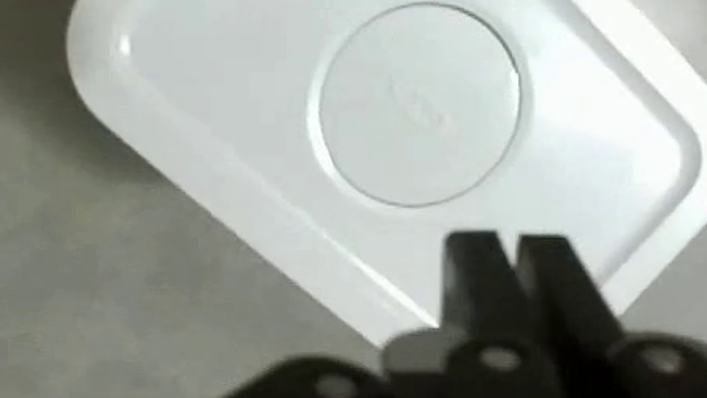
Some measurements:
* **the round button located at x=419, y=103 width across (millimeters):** 49
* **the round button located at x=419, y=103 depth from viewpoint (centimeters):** 27.9
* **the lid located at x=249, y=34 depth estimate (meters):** 0.269
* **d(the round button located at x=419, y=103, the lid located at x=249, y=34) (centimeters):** 4.4
